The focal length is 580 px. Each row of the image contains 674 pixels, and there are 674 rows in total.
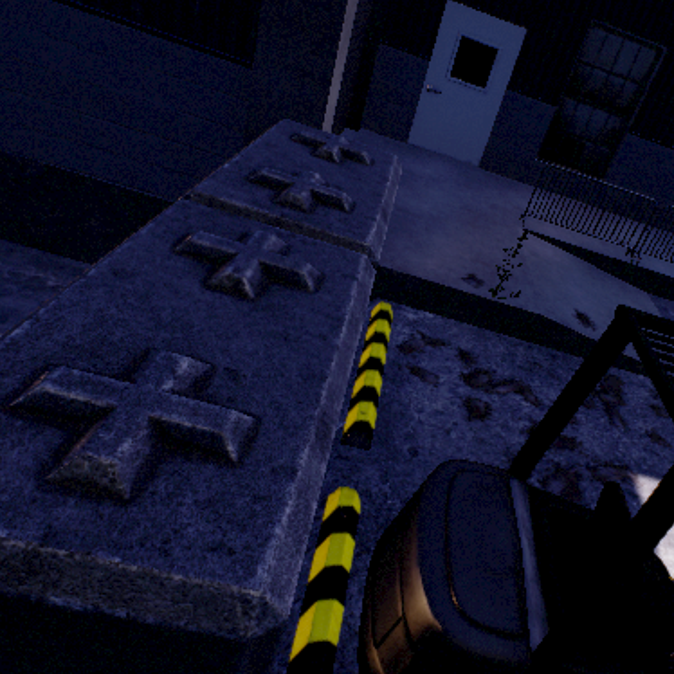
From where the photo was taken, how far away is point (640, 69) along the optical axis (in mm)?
10209

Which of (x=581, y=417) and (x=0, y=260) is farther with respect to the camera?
(x=0, y=260)

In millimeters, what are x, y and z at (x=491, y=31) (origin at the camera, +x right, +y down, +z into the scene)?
(2836, -5444, 10391)

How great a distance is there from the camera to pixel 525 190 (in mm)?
11012

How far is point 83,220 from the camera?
6783mm

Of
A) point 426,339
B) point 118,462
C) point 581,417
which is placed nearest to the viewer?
point 118,462

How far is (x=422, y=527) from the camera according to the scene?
7.85 feet

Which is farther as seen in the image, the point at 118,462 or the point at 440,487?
the point at 440,487

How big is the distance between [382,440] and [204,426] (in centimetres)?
318

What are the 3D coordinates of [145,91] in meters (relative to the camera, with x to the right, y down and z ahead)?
(-1.73, -2.29, 5.98)

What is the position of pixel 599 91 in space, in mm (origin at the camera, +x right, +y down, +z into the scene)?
(4990, -4625, 10523)

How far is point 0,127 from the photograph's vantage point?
6.43 m

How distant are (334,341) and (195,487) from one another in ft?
2.70

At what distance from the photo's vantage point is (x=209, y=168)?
6235 millimetres

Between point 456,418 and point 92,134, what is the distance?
453 centimetres

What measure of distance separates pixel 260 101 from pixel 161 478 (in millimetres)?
4878

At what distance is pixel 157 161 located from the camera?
6.30m

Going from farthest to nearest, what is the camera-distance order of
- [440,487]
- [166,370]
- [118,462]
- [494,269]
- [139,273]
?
1. [494,269]
2. [440,487]
3. [139,273]
4. [166,370]
5. [118,462]

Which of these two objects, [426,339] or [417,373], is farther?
[426,339]

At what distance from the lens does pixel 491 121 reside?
11.1 m

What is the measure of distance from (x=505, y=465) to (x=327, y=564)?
196 centimetres

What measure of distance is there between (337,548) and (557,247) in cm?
709

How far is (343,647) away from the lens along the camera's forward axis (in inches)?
121
